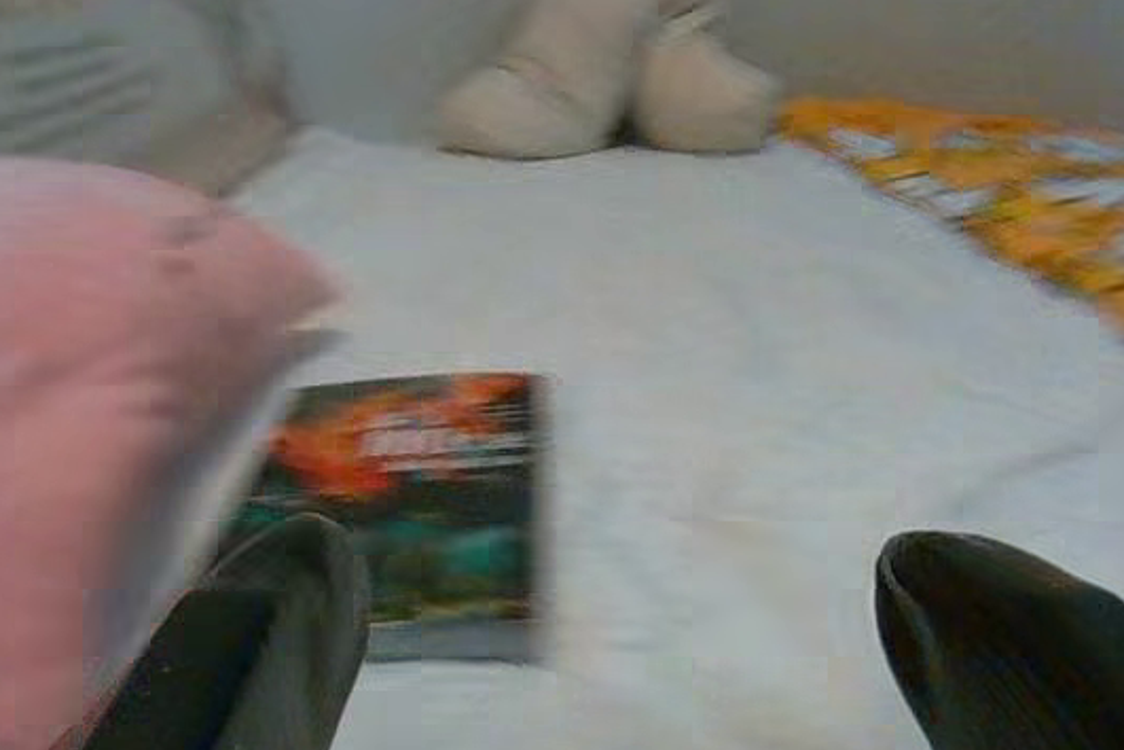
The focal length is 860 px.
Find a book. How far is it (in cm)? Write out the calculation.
Location: (409, 501)
Edge pixels: (238, 515), (538, 515)
Size in the image = 538 − 238 = 300 px
True size ≈ 13.6 cm
Depth = focal length × true size / size in the image = 860 × 13.6 / 300 = 39.0 cm
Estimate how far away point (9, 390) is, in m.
0.313
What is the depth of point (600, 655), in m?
0.338
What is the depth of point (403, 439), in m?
0.443
